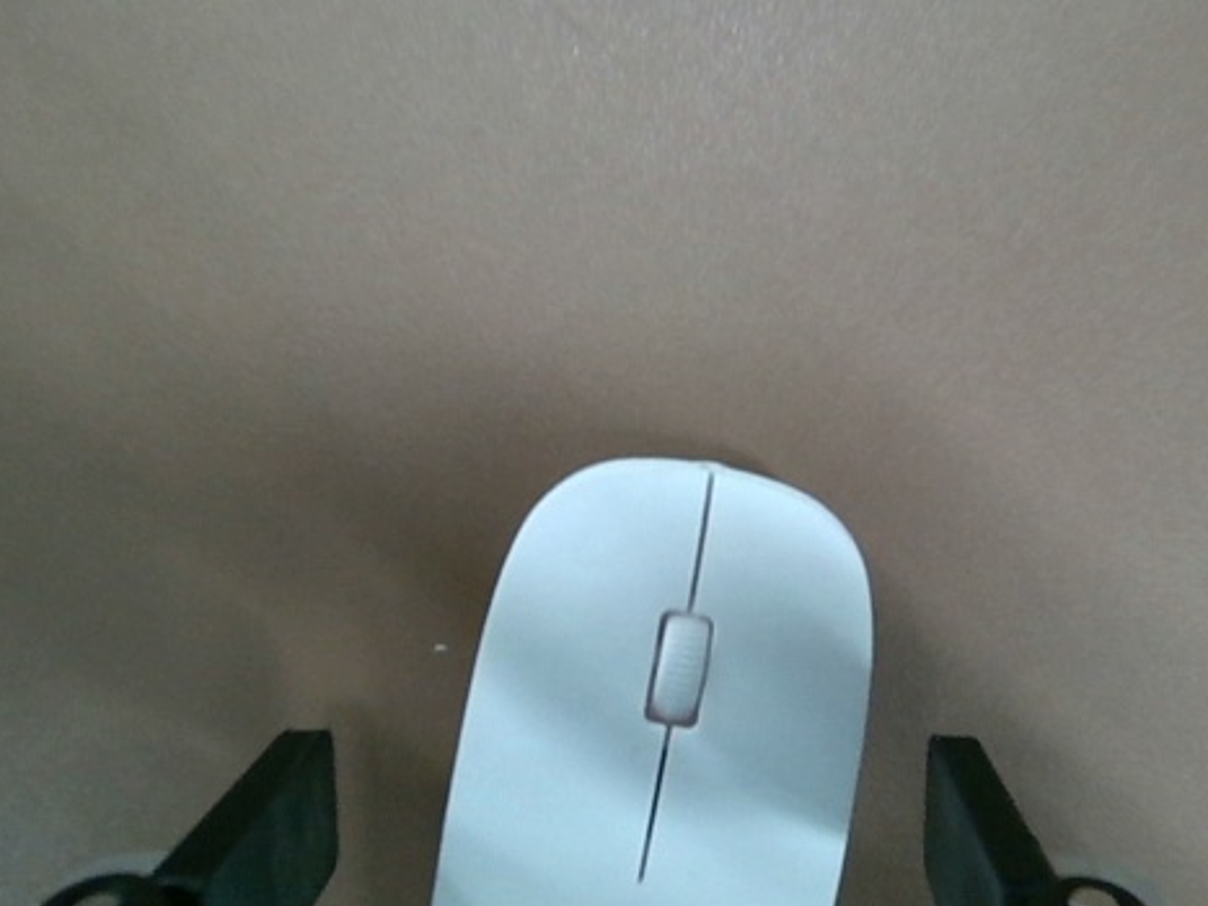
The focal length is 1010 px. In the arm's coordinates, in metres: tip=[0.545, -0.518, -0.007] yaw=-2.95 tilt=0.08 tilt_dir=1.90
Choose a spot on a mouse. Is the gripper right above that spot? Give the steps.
Mouse: pixel (650, 795)
Spot straight below the gripper: (633, 758)
Error right in the image: about 0.003 m
Error up in the image: about 0.006 m (as if seen from straight overhead; perspective puts the point's pixel below the landing spot)
Image right, in the arm's axes = (cos(yaw), sin(yaw)) = (cos(-2.95), sin(-2.95)) = (-0.982, -0.190)
Image up, in the arm's axes = (-sin(yaw), cos(yaw)) = (0.190, -0.982)
Move = error right * image right + error up * image up = 0.003 * (-0.982, -0.190) + 0.006 * (0.190, -0.982) = (-0.002, -0.006) m
Goal = tip + move = (0.545, -0.518) + (-0.002, -0.006) = (0.543, -0.524) m
Distance to move = sqrt((-0.002)^2 + (-0.006)^2) = 0.006 m
Lined up (within 0.02 m)? 0.006 < 0.02, so yes
